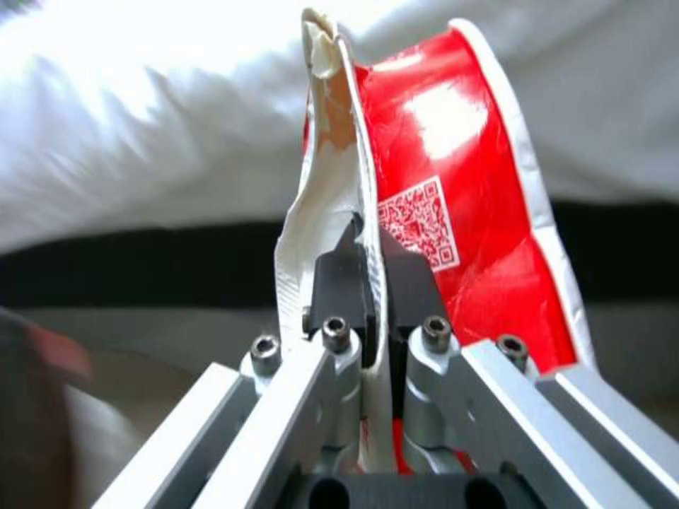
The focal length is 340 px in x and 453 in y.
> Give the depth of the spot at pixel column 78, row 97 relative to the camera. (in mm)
Looks like 454 mm.
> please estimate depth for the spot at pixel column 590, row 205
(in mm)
About 387 mm from the camera.
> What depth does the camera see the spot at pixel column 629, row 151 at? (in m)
It's 0.360 m away.
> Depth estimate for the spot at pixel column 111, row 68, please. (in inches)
Maybe 17.4 in.
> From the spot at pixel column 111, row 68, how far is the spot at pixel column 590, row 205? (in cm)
Estimated: 60.1 cm.
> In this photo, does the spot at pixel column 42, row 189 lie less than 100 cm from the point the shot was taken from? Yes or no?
Yes.
